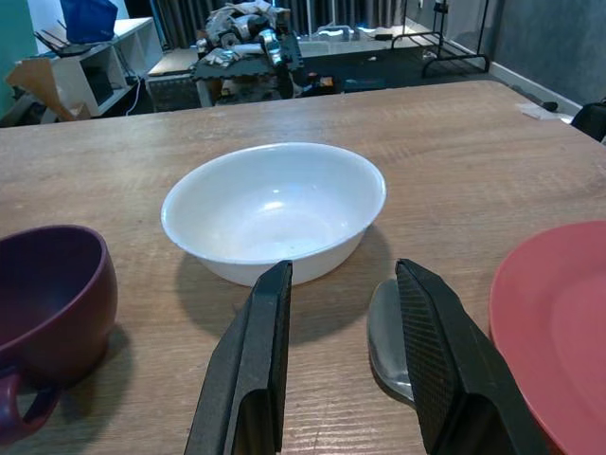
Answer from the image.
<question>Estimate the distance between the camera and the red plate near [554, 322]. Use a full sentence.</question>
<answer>From the lens, the red plate near [554, 322] is about 8.4 in away.</answer>
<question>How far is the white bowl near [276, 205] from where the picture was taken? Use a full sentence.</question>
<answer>The scene depth at the white bowl near [276, 205] is 12.9 in.</answer>
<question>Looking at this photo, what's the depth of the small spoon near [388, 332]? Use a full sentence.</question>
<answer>From the viewpoint of this photo, the small spoon near [388, 332] is 7.9 in away.</answer>
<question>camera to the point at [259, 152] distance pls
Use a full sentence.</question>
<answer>In this image, the depth of the point at [259, 152] is roughly 13.0 in.</answer>
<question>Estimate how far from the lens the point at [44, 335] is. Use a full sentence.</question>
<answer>In this image, the depth of the point at [44, 335] is roughly 6.7 in.</answer>
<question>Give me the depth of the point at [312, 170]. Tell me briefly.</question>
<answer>The point at [312, 170] is at a depth of 12.9 in.</answer>
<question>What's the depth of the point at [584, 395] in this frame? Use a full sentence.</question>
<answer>The point at [584, 395] has a depth from the camera of 7.1 in.</answer>
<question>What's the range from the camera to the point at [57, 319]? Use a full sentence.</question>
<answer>The camera is separated from the point at [57, 319] by 6.7 in.</answer>
